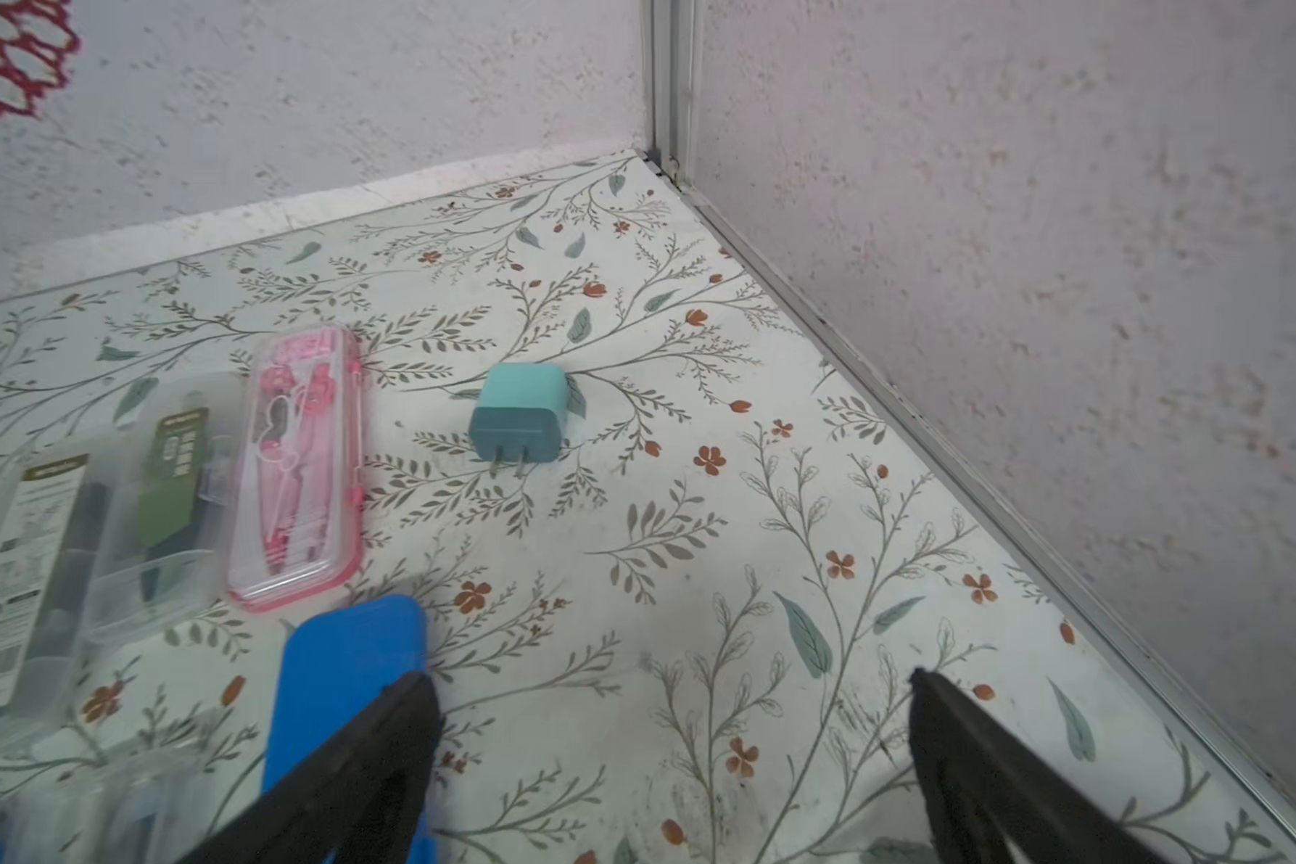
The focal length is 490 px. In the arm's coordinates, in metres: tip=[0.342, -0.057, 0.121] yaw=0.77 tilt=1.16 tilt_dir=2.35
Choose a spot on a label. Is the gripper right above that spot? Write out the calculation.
Label: at (175, 461)
Spot straight below the gripper: (679, 782)
Gap right in the image ≈ -0.246 m
Gap up in the image ≈ 0.115 m
Image right, in the arm's axes = (cos(yaw), sin(yaw)) = (cos(0.77), sin(0.77)) = (0.718, 0.696)
Image up, in the arm's axes = (-sin(yaw), cos(yaw)) = (-0.696, 0.718)
Move = gap right × image right + gap up × image up = -0.246 × (0.718, 0.696) + 0.115 × (-0.696, 0.718) = (-0.257, -0.089) m
Target = tip + move = (0.342, -0.057) + (-0.257, -0.089) = (0.085, -0.146) m
Length of the move = √((-0.257)² + (-0.089)²) = 0.272 m
Lined up (within 0.02 m)? 0.272 ≥ 0.02, so no
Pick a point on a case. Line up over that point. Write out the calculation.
Case: at (296, 548)
Spot straight below the gripper: (679, 782)
Gap right in the image ≈ -0.172 m
Gap up in the image ≈ 0.077 m
Image right, in the arm's axes = (cos(yaw), sin(yaw)) = (cos(0.77), sin(0.77)) = (0.718, 0.696)
Image up, in the arm's axes = (-sin(yaw), cos(yaw)) = (-0.696, 0.718)
Move = gap right × image right + gap up × image up = -0.172 × (0.718, 0.696) + 0.077 × (-0.696, 0.718) = (-0.177, -0.064) m
Target = tip + move = (0.342, -0.057) + (-0.177, -0.064) = (0.165, -0.121) m
Length of the move = √((-0.177)² + (-0.064)²) = 0.188 m
Already lined up (within 0.02 m)? 0.188 ≥ 0.02, so no
